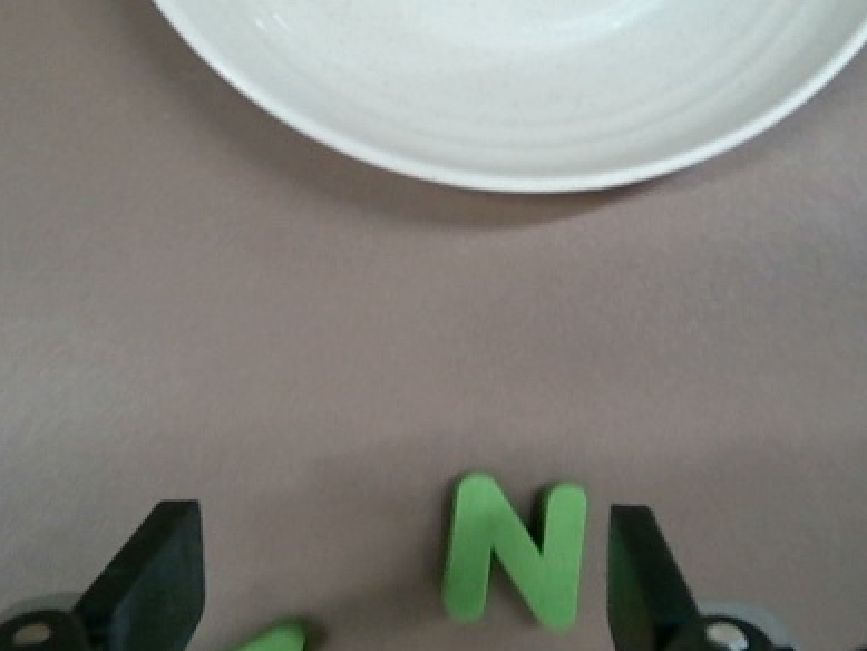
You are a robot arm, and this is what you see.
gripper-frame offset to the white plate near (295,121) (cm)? left by 2.4, up by 8.6 and forward by 2.4
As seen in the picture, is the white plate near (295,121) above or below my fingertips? Above.
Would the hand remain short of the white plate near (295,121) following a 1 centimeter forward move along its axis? Yes.
